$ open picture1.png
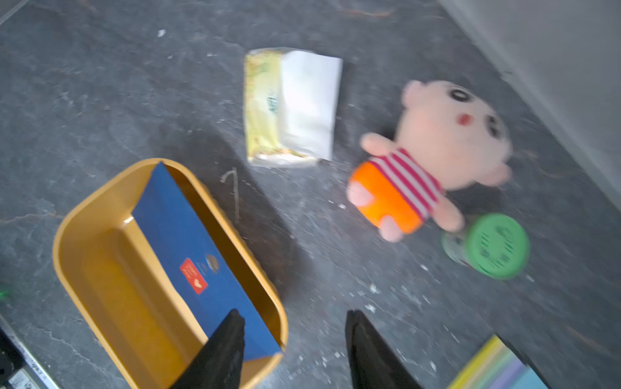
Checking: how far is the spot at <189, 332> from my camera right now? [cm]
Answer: 28.2
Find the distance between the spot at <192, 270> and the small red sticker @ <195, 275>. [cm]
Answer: 0.7
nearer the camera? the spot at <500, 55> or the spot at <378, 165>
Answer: spot at <378, 165>
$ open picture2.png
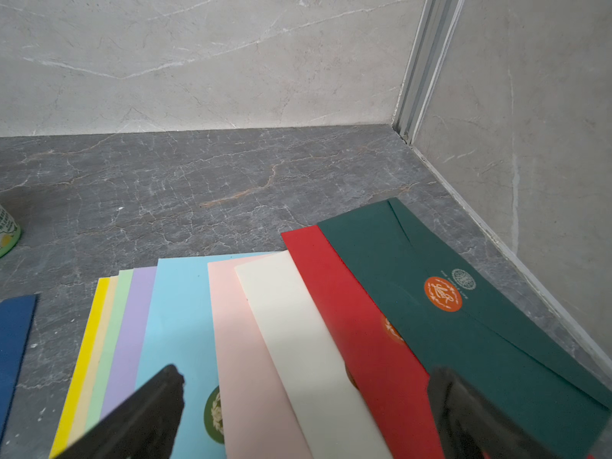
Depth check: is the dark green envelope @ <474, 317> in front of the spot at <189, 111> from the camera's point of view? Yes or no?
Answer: Yes
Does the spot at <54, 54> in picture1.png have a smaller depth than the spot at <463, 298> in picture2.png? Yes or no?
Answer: No
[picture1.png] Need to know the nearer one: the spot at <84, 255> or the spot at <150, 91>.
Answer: spot at <84, 255>
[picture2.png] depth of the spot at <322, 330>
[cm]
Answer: 19.6
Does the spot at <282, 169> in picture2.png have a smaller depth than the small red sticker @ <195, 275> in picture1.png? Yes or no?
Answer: No
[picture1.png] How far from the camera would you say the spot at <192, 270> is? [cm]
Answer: 25.0
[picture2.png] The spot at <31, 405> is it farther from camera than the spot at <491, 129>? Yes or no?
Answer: No
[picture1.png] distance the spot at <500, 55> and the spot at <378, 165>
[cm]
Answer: 26.7
